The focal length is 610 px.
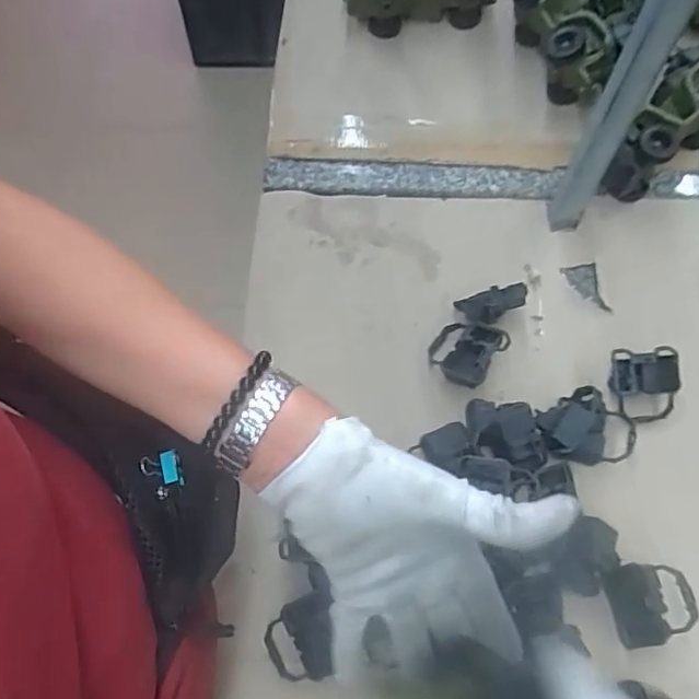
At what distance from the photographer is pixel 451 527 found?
11.16 inches

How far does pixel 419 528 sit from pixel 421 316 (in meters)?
0.440

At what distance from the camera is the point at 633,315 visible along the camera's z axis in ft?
2.302

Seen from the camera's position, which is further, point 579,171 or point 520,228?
point 520,228

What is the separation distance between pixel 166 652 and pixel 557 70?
2.578 feet

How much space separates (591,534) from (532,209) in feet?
1.322

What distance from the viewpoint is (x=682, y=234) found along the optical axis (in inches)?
29.98

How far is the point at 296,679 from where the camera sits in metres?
0.509

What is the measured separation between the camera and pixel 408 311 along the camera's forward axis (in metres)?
0.713

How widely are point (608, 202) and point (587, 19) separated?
0.221 meters

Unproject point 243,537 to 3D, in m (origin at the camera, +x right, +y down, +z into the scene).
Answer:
(-0.106, 0.188, 0.581)

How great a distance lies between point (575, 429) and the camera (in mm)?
573

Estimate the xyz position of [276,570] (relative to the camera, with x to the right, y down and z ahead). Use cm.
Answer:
(-7.3, 21.8, 57.2)

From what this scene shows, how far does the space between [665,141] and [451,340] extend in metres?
0.325

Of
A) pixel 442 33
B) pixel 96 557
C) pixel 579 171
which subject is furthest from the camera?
pixel 442 33

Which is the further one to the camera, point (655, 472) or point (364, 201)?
point (364, 201)

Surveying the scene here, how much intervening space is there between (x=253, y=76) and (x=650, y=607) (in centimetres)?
180.3

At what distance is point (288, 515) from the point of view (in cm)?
30.8

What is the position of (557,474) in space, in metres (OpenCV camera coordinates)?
(0.197, 0.123, 0.586)

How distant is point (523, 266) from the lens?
2.426ft

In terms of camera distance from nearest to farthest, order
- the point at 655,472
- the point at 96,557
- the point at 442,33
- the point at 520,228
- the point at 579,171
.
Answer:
the point at 96,557 < the point at 655,472 < the point at 579,171 < the point at 520,228 < the point at 442,33

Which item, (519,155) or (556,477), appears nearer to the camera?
(556,477)

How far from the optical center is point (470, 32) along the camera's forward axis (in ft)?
2.986
